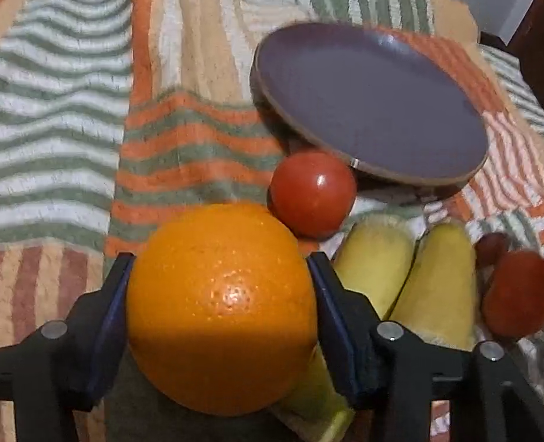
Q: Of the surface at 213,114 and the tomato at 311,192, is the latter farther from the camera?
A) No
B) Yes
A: A
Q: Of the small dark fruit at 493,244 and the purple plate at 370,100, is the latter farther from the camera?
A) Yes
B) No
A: A
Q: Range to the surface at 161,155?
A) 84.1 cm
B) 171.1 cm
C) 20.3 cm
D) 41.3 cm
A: C
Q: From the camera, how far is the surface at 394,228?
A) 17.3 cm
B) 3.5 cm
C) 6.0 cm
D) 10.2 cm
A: A
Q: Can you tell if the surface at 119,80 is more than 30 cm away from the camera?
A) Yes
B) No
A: B
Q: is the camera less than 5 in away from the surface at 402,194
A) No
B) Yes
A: A
